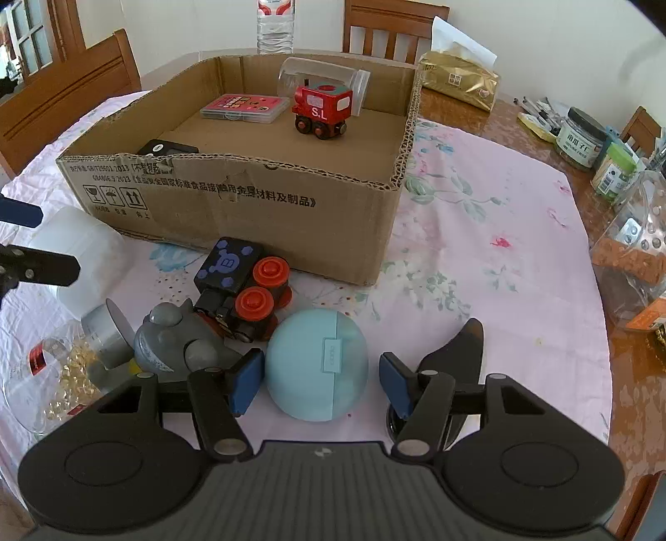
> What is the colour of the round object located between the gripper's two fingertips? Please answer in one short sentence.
The round object is light blue.
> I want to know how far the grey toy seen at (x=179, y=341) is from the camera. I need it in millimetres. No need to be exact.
about 128 mm
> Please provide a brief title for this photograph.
Assorted Items on a Floral Tablecloth
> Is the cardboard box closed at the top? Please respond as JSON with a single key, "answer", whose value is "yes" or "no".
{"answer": "no"}
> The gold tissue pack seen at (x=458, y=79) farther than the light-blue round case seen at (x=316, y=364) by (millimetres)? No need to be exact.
about 237 mm
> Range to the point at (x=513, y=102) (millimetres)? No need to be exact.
about 443 mm
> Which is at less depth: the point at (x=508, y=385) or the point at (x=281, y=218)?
the point at (x=508, y=385)
